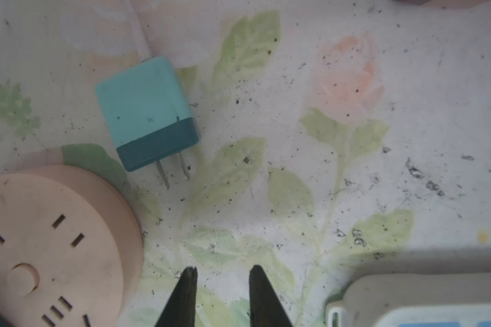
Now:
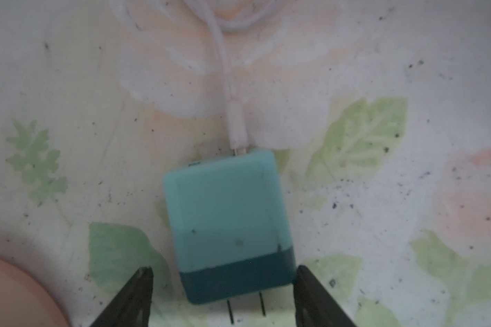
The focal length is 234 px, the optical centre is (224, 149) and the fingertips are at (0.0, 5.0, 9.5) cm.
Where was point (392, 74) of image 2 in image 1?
out of view
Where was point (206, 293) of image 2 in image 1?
[135, 159]
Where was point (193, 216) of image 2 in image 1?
[116, 107]
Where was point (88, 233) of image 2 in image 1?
[61, 153]
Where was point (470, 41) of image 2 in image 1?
out of view
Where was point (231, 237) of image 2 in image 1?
[144, 117]
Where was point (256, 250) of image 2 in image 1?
[163, 122]
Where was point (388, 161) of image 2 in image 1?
[272, 60]
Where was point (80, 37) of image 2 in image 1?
[29, 12]
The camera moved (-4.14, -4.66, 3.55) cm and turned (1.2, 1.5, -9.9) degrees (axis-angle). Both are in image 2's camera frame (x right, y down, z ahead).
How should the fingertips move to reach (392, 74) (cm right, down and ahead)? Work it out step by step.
In image 1: out of view, so can't triangulate
Depth by eye: about 10.4 cm
Right of the camera: about 7.5 cm
Down from the camera: about -3.1 cm
From the fingertips = (right, down, depth) - fingertips = (7.5, -3.1, 10.4) - (0.0, 5.0, 9.5) = (7.5, -8.1, 0.9) cm
Between the fingers? no
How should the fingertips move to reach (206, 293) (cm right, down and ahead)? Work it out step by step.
In image 1: (135, 159)
Lens distortion: small
Without the rotation = (135, 159) rotated by (-1.2, -1.5, 9.9) degrees = (127, 148)
Parallax in y = 148 - 293 = -145 px
Pixels from centre = 148 - 149 = -1 px
Depth = (focal length * move down - pixels from centre * move ahead) / parallax = (234 * (-4.66) - (-1) * 3.55) / (-145) = (-1090.44 - (-3.55)) / (-145) = -1086.89 / (-145) = 7.5 cm
Right of the camera: about -0.6 cm
Down from the camera: about 4.3 cm
From the fingertips = (right, down, depth) - fingertips = (-0.6, 4.3, 7.5) - (0.0, 5.0, 9.5) = (-0.6, -0.7, -2.0) cm
Between the fingers? maybe
